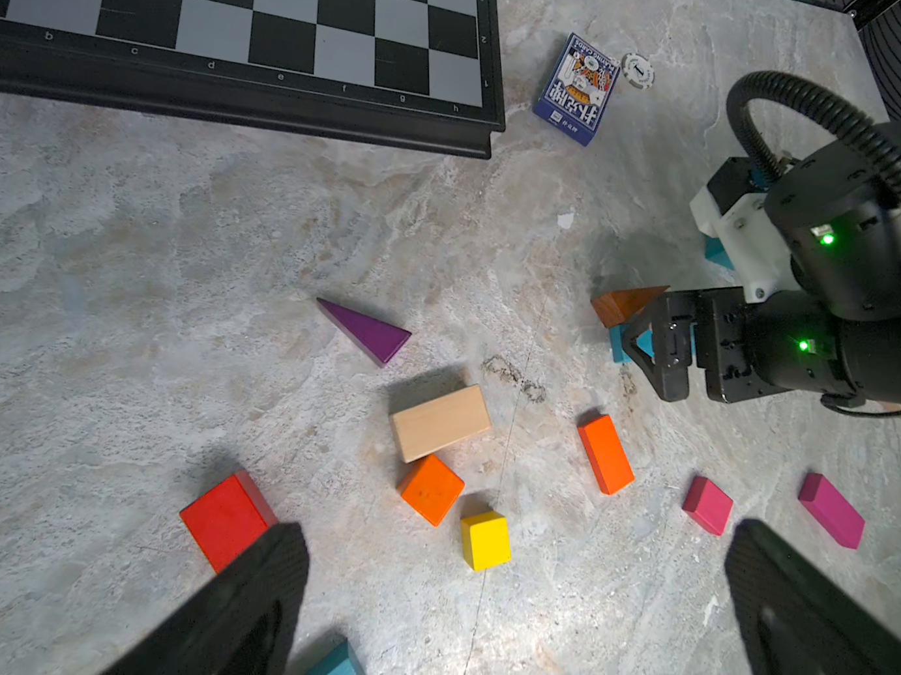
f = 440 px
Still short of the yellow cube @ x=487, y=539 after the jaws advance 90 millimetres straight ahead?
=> Yes.
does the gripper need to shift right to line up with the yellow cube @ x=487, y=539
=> No.
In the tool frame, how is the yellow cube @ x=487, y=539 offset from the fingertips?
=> Left 16 millimetres; down 165 millimetres; forward 117 millimetres.
